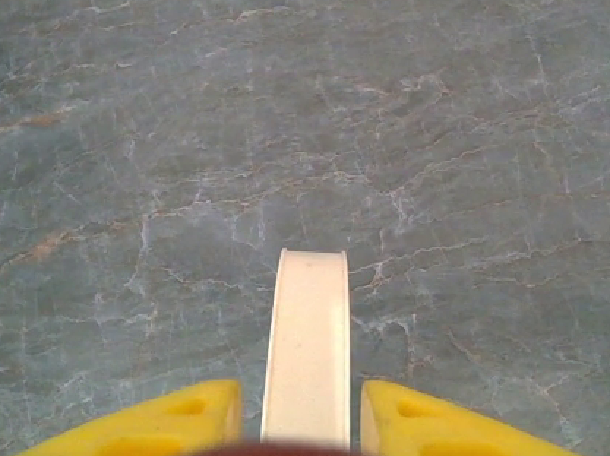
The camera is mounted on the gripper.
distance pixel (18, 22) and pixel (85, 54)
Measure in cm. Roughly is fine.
8
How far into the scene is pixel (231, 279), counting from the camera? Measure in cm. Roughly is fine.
31
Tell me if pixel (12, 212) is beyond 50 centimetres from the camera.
no
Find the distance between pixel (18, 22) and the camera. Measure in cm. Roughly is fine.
43
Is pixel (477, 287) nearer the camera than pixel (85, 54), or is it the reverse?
pixel (477, 287)
